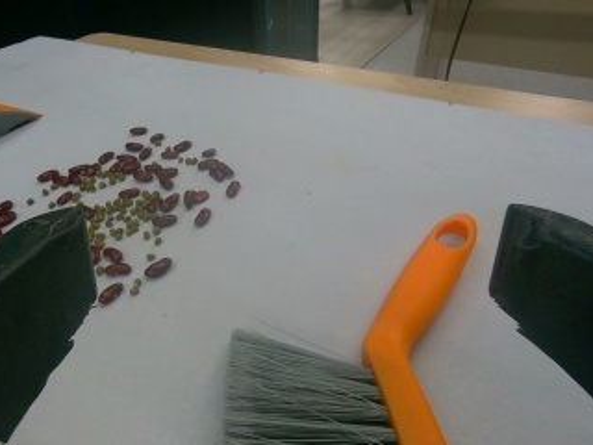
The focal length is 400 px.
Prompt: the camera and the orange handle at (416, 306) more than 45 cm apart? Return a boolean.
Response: false

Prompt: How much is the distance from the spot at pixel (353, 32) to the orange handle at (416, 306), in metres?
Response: 2.955 m

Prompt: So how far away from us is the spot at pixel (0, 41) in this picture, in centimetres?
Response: 106.2 cm

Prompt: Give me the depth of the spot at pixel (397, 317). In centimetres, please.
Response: 18.6 cm

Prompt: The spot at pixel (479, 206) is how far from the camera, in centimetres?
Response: 26.7 cm

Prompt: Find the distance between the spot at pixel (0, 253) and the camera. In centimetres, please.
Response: 6.3 cm

